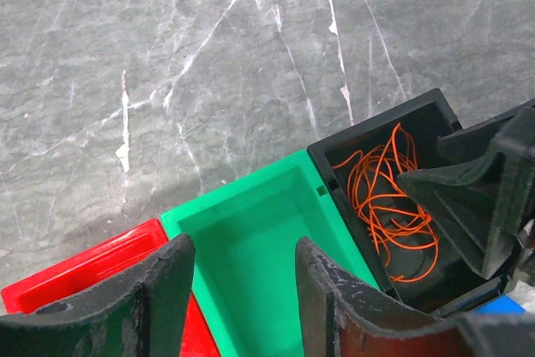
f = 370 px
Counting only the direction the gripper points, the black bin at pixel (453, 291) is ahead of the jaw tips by 6.2 cm.
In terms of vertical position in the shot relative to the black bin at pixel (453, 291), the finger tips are further up.
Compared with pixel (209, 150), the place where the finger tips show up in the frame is lower.
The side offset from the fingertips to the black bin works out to 17.6 cm to the right.
